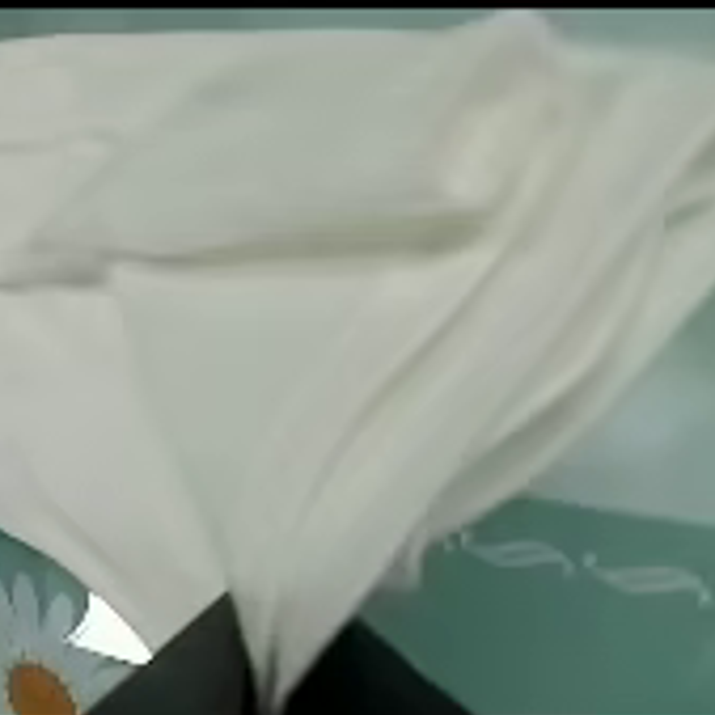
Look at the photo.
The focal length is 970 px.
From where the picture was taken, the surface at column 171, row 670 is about 6 inches away.
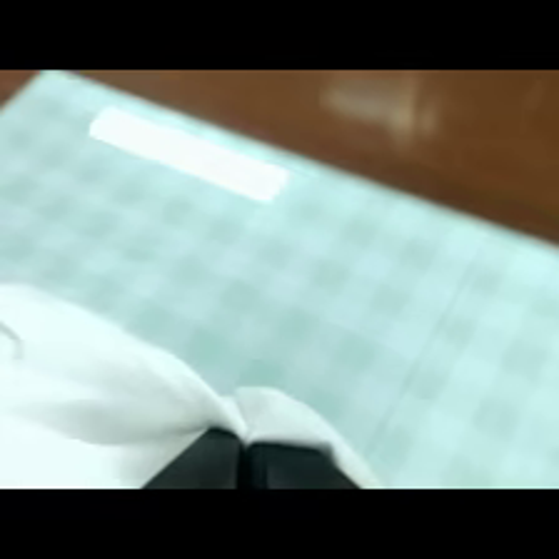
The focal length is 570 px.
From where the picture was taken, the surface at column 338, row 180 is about 30 inches away.
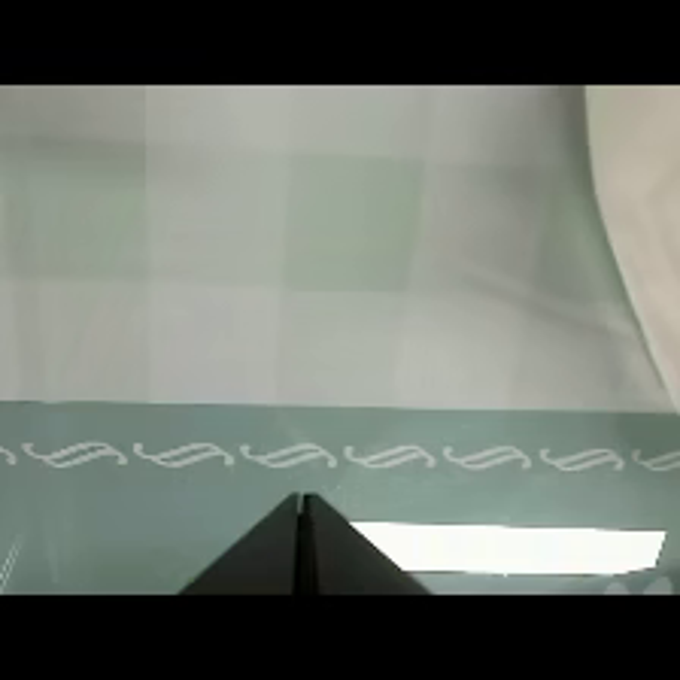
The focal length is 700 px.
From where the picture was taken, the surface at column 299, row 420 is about 10 inches away.
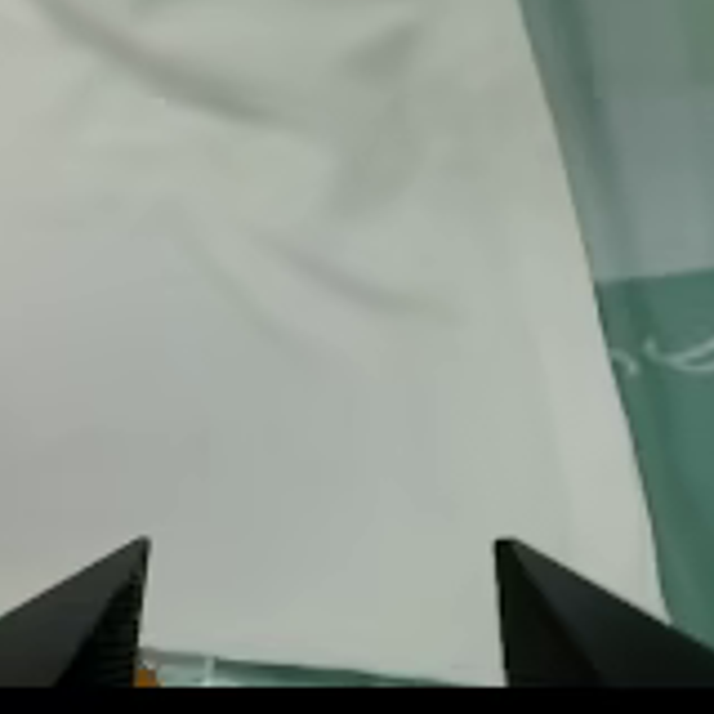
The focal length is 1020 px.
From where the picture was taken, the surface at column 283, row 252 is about 12 inches away.
